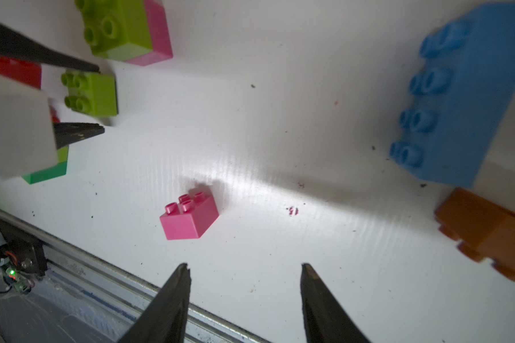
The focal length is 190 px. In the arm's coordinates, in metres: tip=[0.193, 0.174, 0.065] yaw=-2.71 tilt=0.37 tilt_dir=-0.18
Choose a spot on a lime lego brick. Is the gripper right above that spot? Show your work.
Lime lego brick: at (117, 36)
Going straight down, the gripper lands at: (267, 218)
Gap right in the image ≈ -0.086 m
Gap up in the image ≈ 0.113 m
Image right, in the arm's axes = (cos(yaw), sin(yaw)) = (cos(-2.71), sin(-2.71)) = (-0.908, -0.418)
Image up, in the arm's axes = (-sin(yaw), cos(yaw)) = (0.418, -0.908)
Move = gap right × image right + gap up × image up = -0.086 × (-0.908, -0.418) + 0.113 × (0.418, -0.908) = (0.125, -0.067) m
New position = tip + move = (0.193, 0.174) + (0.125, -0.067) = (0.318, 0.107) m
Distance to move = √(0.125² + (-0.067)²) = 0.142 m
Lined up (within 0.02 m)? 0.142 ≥ 0.02, so no
